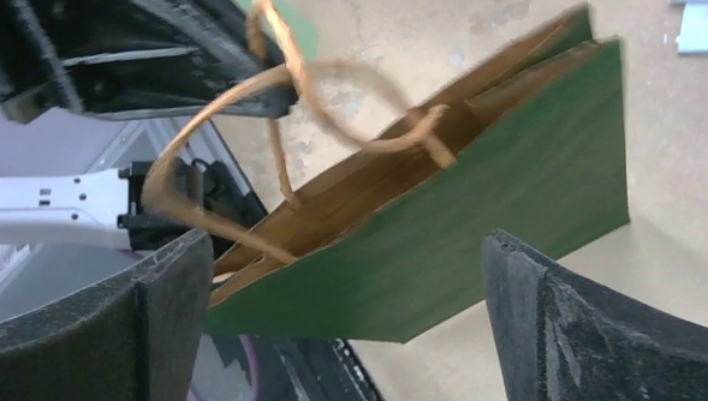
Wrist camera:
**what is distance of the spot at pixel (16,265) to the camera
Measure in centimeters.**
79.9 centimeters.

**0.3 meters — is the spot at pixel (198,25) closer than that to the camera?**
Yep.

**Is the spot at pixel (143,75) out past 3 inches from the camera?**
Yep.

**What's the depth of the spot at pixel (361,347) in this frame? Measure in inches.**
19.2 inches.

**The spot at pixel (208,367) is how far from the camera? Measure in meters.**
0.561 meters.

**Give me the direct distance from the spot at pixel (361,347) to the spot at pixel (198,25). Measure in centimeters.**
38.1 centimeters.

